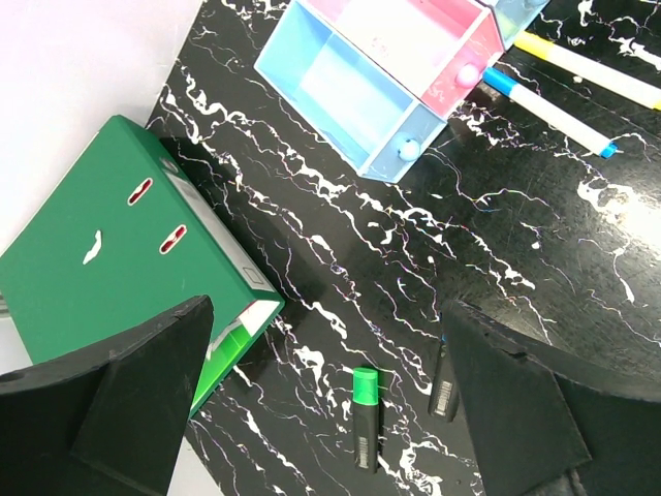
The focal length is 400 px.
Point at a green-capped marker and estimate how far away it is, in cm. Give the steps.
Location: (364, 413)
Endpoints: (365, 367), (365, 469)
Size in the image = 469 - 367 = 102 px
True size: about 10.4 cm
Depth = focal length * true size / size in the image = 400 * 10.4 / 102 = 40.8 cm
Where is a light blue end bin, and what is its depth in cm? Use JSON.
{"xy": [346, 98], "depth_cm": 41.7}
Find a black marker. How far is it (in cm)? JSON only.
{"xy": [443, 384], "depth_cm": 36.2}
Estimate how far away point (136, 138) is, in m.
0.49
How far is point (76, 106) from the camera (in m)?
0.50
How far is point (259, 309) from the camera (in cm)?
47.6
